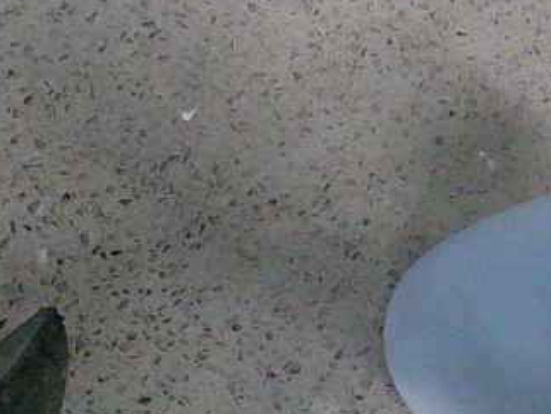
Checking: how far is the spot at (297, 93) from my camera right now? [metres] 0.186 m
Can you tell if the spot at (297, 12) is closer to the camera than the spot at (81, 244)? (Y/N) N
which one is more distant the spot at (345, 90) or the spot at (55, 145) the spot at (345, 90)
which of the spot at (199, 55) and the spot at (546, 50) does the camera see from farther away the spot at (546, 50)
